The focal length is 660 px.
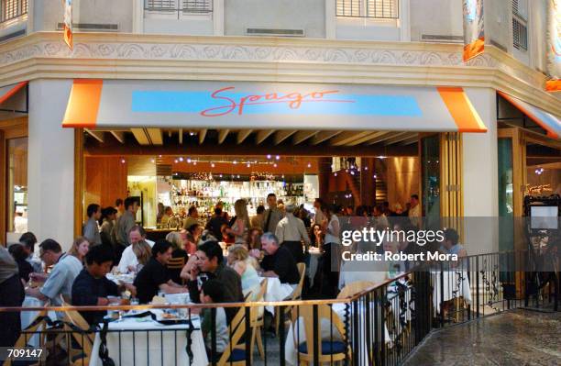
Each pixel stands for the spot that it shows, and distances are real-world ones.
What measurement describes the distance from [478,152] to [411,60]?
2143 mm

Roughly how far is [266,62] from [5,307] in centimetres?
749

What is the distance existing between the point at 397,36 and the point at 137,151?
23.2ft

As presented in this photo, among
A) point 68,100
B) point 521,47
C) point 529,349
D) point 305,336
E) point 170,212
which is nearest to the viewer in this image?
point 305,336

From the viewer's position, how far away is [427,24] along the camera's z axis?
12.5 meters

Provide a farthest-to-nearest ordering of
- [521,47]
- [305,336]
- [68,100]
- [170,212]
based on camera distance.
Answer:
[170,212], [521,47], [68,100], [305,336]

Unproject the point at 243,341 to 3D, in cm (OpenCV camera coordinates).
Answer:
(-39, 168, 699)

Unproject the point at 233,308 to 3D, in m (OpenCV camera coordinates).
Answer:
(-0.48, 1.26, 6.62)

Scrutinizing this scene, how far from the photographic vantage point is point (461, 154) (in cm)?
1234

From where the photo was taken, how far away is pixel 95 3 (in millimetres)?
11641

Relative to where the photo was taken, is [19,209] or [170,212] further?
[170,212]

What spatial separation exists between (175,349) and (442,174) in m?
8.12

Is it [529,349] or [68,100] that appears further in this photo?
[68,100]

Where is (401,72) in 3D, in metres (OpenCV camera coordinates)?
(2.25, -2.05, 12.17)

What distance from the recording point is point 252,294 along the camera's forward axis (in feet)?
26.3

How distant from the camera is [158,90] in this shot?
11453 millimetres

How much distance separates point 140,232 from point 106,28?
4.15 meters

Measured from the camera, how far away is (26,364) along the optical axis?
5852 millimetres

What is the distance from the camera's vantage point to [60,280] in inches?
282

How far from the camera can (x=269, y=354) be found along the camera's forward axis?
8.06m

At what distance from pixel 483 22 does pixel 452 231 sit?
3797mm

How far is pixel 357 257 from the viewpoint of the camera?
11352mm

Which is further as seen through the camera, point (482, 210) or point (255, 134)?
point (255, 134)
